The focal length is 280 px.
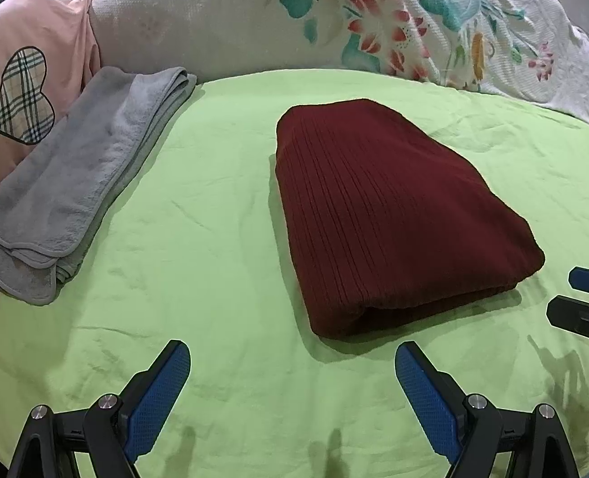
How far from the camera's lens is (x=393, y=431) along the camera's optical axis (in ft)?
0.502

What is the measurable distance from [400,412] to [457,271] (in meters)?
0.113

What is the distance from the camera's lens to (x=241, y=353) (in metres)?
0.201

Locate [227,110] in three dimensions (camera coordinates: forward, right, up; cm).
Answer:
(43.0, -11.1, 22.1)

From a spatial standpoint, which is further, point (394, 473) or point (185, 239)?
point (185, 239)

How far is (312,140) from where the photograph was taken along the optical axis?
26.6 cm

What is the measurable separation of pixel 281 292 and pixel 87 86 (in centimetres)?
60.8

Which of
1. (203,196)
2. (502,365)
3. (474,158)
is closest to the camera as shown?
(502,365)

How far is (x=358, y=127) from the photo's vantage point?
27.7 centimetres

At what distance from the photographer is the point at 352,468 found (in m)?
0.138

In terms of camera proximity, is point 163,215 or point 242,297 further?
point 163,215

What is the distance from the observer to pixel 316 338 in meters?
0.206

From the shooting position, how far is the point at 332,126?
27.4 centimetres

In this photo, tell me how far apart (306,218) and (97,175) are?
309 millimetres

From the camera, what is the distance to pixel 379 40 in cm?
44.1

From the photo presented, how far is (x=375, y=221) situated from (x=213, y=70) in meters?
0.511

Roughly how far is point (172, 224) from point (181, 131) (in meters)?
0.205

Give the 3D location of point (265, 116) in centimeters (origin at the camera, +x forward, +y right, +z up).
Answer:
(41.4, -4.6, 19.7)

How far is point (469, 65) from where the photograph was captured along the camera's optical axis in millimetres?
445

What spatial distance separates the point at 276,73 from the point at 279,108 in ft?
0.434

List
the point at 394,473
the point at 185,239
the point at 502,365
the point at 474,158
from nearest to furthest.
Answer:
the point at 394,473 < the point at 502,365 < the point at 185,239 < the point at 474,158

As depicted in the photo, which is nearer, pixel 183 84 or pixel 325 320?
pixel 325 320

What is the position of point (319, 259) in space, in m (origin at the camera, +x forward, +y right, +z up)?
(0.197, 0.017, -0.015)
